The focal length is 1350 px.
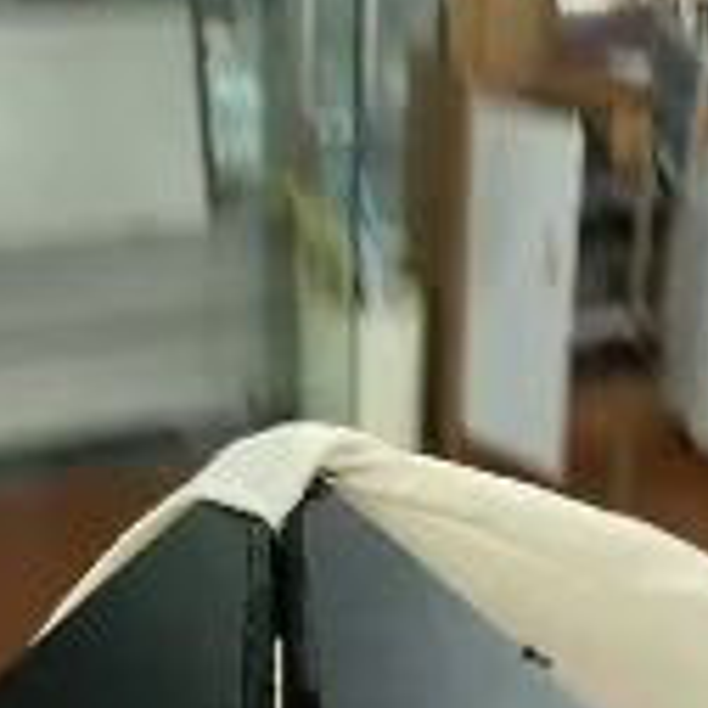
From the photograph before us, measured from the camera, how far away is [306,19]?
1.494m

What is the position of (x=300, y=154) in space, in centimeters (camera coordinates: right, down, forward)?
(-6.1, -23.0, 154.7)

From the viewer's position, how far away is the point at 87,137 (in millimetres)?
1488

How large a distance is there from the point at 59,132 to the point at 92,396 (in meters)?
0.319

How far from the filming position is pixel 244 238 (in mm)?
1578

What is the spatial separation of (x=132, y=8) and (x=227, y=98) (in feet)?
0.476

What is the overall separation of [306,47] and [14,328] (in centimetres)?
46.4

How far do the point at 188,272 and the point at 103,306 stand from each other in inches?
4.16

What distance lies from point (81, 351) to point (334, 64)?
1.455ft

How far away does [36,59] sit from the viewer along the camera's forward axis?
1.440 meters

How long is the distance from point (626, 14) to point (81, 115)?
63.6 cm

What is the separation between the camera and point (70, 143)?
4.870ft

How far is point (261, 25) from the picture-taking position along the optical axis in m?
1.489

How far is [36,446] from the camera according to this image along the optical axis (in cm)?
159.4

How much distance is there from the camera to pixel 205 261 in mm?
1577

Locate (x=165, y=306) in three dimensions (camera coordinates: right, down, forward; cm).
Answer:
(-22.2, -5.6, 158.3)

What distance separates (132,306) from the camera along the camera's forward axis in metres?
1.573

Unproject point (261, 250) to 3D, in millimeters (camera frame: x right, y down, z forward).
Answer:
(-109, -123, 1590)
